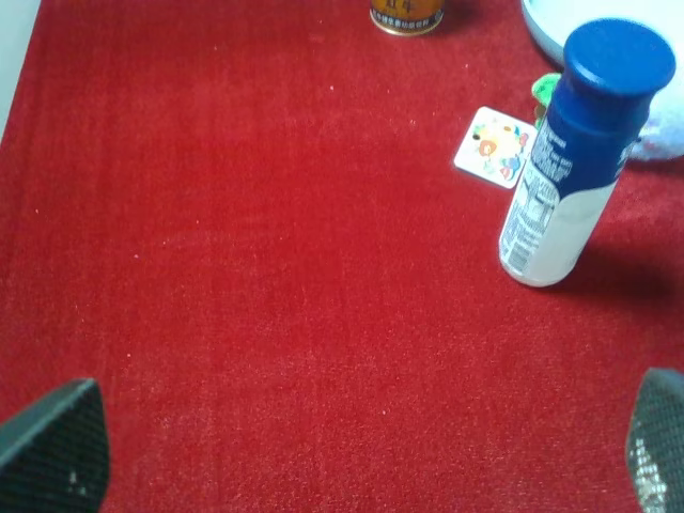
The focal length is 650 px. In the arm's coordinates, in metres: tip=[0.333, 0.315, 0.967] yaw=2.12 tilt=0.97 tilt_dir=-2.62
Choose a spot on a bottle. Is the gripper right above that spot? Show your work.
Bottle: at (618, 63)
Going straight down, the gripper lands: below the image
Error right in the image: about 0.123 m
Error up in the image: about 0.190 m
Image right, in the arm's axes = (cos(yaw), sin(yaw)) = (cos(2.12), sin(2.12)) = (-0.522, 0.853)
Image up, in the arm's axes = (-sin(yaw), cos(yaw)) = (-0.853, -0.522)
Move = error right * image right + error up * image up = 0.123 * (-0.522, 0.853) + 0.190 * (-0.853, -0.522) = (-0.226, 0.006) m
Target = tip + move = (0.333, 0.315) + (-0.226, 0.006) = (0.107, 0.321) m
Length of the move = sqrt((-0.226)^2 + 0.006^2) = 0.226 m
Lined up (within 0.02 m)? 0.226 >= 0.02, so no
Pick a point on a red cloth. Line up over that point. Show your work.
Red cloth: at (248, 241)
Going straight down, the gripper lands: below the image
Error right in the image: about -0.063 m
Error up in the image: about 0.215 m
Image right, in the arm's axes = (cos(yaw), sin(yaw)) = (cos(2.12), sin(2.12)) = (-0.522, 0.853)
Image up, in the arm's axes = (-sin(yaw), cos(yaw)) = (-0.853, -0.522)
Move = error right * image right + error up * image up = -0.063 * (-0.522, 0.853) + 0.215 * (-0.853, -0.522) = (-0.151, -0.166) m
Target = tip + move = (0.333, 0.315) + (-0.151, -0.166) = (0.182, 0.149) m
Length of the move = sqrt((-0.151)^2 + (-0.166)^2) = 0.224 m
Already lined up (within 0.02 m)? 0.224 >= 0.02, so no
